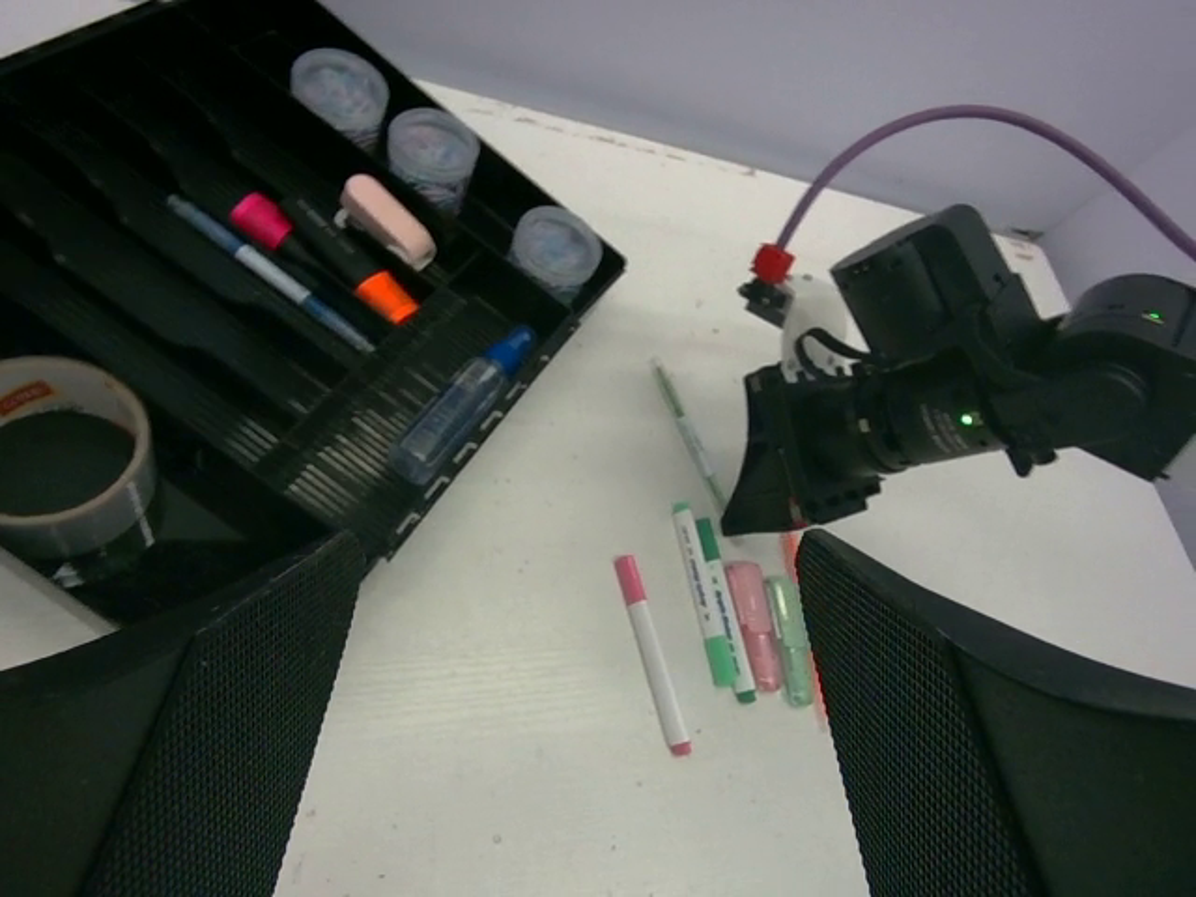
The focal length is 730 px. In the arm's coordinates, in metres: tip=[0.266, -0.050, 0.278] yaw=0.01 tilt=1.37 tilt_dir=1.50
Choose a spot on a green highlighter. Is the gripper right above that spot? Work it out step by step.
Green highlighter: at (782, 589)
Going straight down, the gripper lands at: (375, 745)
Gap right in the image ≈ 0.251 m
Gap up in the image ≈ 0.112 m
Image right, in the arm's axes = (cos(yaw), sin(yaw)) = (cos(0.01), sin(0.01)) = (1.000, 0.010)
Image up, in the arm's axes = (-sin(yaw), cos(yaw)) = (-0.010, 1.000)
Move = gap right · image right + gap up · image up = 0.251 · (1.000, 0.010) + 0.112 · (-0.010, 1.000) = (0.250, 0.115) m
New position = tip + move = (0.266, -0.050) + (0.250, 0.115) = (0.516, 0.065) m
Length of the move = √(0.250² + 0.115²) = 0.275 m
Lined up (within 0.02 m)? 0.275 ≥ 0.02, so no
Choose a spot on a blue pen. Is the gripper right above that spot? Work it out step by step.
Blue pen: at (180, 206)
Going straight down, the gripper lands at: (375, 745)
Gap right in the image ≈ -0.163 m
Gap up in the image ≈ 0.293 m
Image right, in the arm's axes = (cos(yaw), sin(yaw)) = (cos(0.01), sin(0.01)) = (1.000, 0.010)
Image up, in the arm's axes = (-sin(yaw), cos(yaw)) = (-0.010, 1.000)
Move = gap right · image right + gap up · image up = -0.163 · (1.000, 0.010) + 0.293 · (-0.010, 1.000) = (-0.166, 0.291) m
New position = tip + move = (0.266, -0.050) + (-0.166, 0.291) = (0.100, 0.241) m
Length of the move = √((-0.166)² + 0.291²) = 0.335 m
Lined up (within 0.02 m)? 0.335 ≥ 0.02, so no
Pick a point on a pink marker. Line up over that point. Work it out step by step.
Pink marker: at (625, 565)
Going straight down, the gripper lands at: (375, 745)
Gap right in the image ≈ 0.135 m
Gap up in the image ≈ 0.114 m
Image right, in the arm's axes = (cos(yaw), sin(yaw)) = (cos(0.01), sin(0.01)) = (1.000, 0.010)
Image up, in the arm's axes = (-sin(yaw), cos(yaw)) = (-0.010, 1.000)
Move = gap right · image right + gap up · image up = 0.135 · (1.000, 0.010) + 0.114 · (-0.010, 1.000) = (0.134, 0.115) m
New position = tip + move = (0.266, -0.050) + (0.134, 0.115) = (0.400, 0.065) m
Length of the move = √(0.134² + 0.115²) = 0.177 m
Lined up already (within 0.02 m)? 0.177 ≥ 0.02, so no
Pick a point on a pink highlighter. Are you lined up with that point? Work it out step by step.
Pink highlighter: at (744, 578)
Going straight down, the gripper lands at: (375, 745)
Gap right in the image ≈ 0.221 m
Gap up in the image ≈ 0.116 m
Image right, in the arm's axes = (cos(yaw), sin(yaw)) = (cos(0.01), sin(0.01)) = (1.000, 0.010)
Image up, in the arm's axes = (-sin(yaw), cos(yaw)) = (-0.010, 1.000)
Move = gap right · image right + gap up · image up = 0.221 · (1.000, 0.010) + 0.116 · (-0.010, 1.000) = (0.220, 0.118) m
New position = tip + move = (0.266, -0.050) + (0.220, 0.118) = (0.486, 0.068) m
Length of the move = √(0.220² + 0.118²) = 0.250 m
Lined up (within 0.02 m)? 0.250 ≥ 0.02, so no
